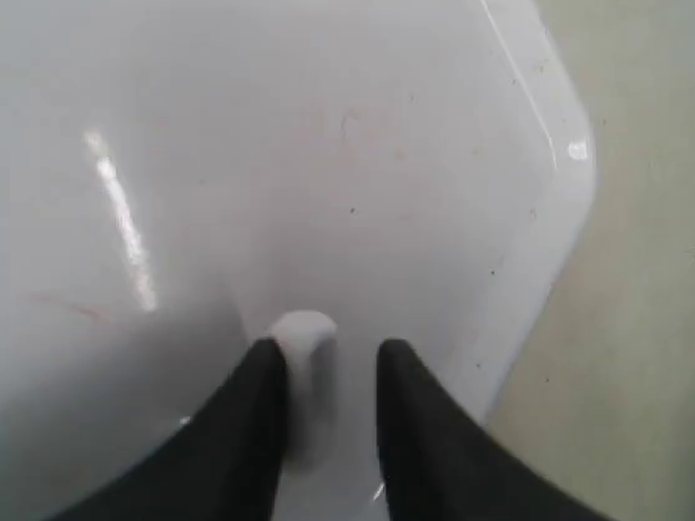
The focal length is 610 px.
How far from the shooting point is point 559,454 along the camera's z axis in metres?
0.26

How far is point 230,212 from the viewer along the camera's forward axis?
152mm

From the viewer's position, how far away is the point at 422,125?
0.20 meters

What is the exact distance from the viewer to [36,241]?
0.398 feet

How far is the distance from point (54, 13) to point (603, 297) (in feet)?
0.82

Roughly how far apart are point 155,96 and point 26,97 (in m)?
0.03

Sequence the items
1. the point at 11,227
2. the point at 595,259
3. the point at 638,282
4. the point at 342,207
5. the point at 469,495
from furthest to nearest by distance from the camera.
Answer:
the point at 638,282 > the point at 595,259 > the point at 342,207 > the point at 11,227 > the point at 469,495

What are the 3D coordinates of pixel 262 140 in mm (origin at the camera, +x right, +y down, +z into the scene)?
(-22, -32, 158)

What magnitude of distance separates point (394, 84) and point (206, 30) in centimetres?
6.8

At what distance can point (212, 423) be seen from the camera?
90 millimetres

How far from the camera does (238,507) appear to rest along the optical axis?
0.331 feet

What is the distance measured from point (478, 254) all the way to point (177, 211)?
11.8cm

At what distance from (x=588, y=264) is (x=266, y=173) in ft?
0.58

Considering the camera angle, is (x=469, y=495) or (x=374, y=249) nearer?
(x=469, y=495)

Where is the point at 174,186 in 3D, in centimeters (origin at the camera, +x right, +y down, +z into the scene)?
(-4.1, -1.7, 14.2)

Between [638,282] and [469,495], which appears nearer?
[469,495]

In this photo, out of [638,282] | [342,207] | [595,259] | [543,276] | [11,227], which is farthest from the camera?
[638,282]

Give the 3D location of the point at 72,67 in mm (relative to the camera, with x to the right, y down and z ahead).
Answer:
(-58, -41, 127)

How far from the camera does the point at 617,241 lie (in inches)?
11.70

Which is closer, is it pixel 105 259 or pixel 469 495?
pixel 469 495

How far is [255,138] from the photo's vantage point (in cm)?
15.7

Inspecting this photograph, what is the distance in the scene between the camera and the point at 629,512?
6.7cm

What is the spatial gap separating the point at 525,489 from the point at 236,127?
11.0 cm
